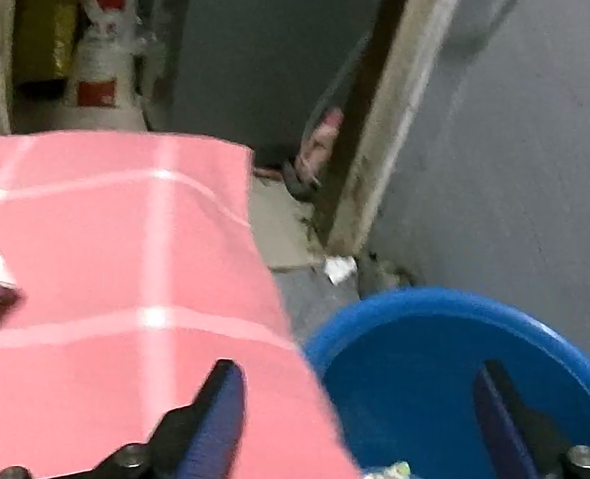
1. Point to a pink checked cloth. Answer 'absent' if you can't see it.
column 100, row 345
